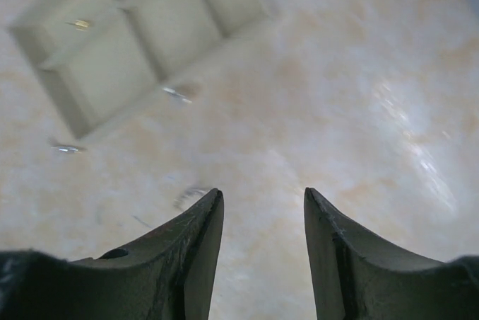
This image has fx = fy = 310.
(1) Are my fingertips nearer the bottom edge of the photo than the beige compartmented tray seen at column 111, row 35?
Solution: Yes.
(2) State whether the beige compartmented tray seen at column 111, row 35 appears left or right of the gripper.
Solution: Left.
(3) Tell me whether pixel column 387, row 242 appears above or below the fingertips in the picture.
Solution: In the picture, pixel column 387, row 242 is below the fingertips.
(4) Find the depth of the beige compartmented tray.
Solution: 0.298 m from the camera.
